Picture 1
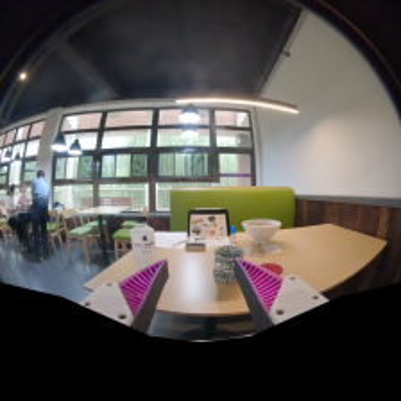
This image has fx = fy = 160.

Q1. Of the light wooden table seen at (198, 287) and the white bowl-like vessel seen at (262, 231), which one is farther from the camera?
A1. That's the white bowl-like vessel.

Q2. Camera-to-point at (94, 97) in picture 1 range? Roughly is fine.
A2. Somewhere near 2.2 m.

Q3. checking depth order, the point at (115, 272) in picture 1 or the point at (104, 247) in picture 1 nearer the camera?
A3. The closer one is the point at (115, 272) in picture 1.

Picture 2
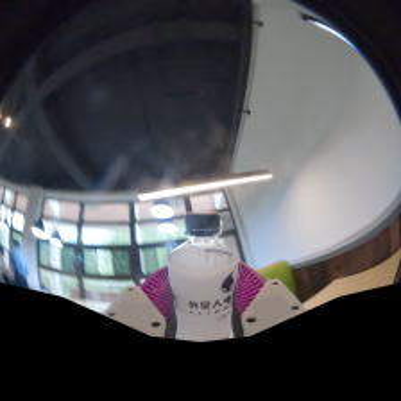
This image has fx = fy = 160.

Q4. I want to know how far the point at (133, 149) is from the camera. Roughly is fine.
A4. I'd say 2.4 m.

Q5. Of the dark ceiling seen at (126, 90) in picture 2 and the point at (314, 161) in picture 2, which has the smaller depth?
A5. Looks like the point at (314, 161) in picture 2.

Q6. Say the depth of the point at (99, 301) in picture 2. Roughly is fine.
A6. 2.2 m or so.

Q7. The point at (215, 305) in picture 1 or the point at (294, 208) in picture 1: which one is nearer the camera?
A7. The point at (215, 305) in picture 1 sits closer.

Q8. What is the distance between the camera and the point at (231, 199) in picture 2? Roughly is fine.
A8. It's roughly 3.6 m from the lens.

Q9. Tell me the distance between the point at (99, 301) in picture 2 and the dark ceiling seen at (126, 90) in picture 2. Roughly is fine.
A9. ~3.9 m

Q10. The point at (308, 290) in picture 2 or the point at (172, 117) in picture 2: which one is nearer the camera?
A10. The point at (308, 290) in picture 2 sits closer.

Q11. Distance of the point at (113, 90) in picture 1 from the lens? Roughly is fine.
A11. The depth is 2.3 m.

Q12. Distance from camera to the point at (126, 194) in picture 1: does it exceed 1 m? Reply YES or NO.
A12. YES

